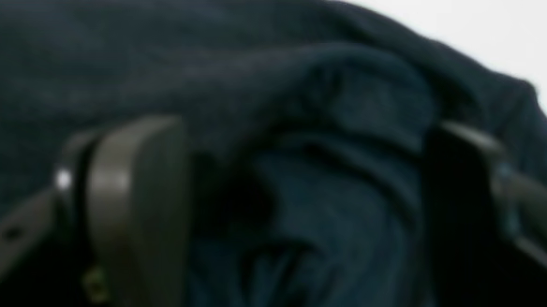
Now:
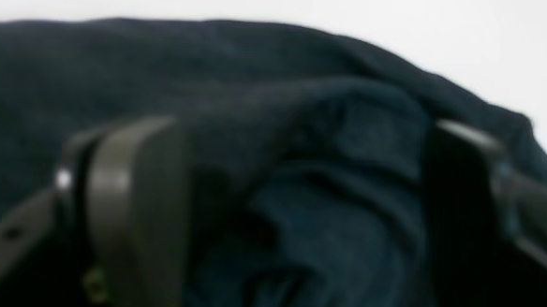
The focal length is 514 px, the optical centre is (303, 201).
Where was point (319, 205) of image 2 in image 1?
[322, 173]
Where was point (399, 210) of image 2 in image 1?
[404, 178]
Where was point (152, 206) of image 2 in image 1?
on the gripper
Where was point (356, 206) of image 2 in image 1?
[359, 174]
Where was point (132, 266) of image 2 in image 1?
on the gripper
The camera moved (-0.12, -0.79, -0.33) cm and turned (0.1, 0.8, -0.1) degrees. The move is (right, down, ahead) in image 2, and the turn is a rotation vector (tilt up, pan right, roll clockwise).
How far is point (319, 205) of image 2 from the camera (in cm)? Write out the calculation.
Same point in image 1: (322, 173)
Lens distortion: small
With the camera's turn undone = (322, 173) rotated by (-0.1, -0.8, 0.1) degrees = (315, 174)
Disparity in y = 174 - 205 = -31 px
Pixels from centre = 174 - 201 = -27 px
Depth = (focal length · move down - pixels from centre · move ahead) / disparity = (514 · (-0.79) - (-27) · (-0.33)) / (-31) = (-406.06 - 8.91) / (-31) = -414.97 / (-31) = 13.4 cm
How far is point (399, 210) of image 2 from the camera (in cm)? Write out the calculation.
Same point in image 1: (404, 178)
Lens distortion: small
With the camera's turn undone = (404, 178) rotated by (-0.1, -0.8, 0.1) degrees = (397, 179)
Disparity in y = 179 - 210 = -31 px
Pixels from centre = 179 - 201 = -22 px
Depth = (focal length · move down - pixels from centre · move ahead) / disparity = (514 · (-0.79) - (-22) · (-0.33)) / (-31) = (-406.06 - 7.26) / (-31) = -413.32 / (-31) = 13.3 cm
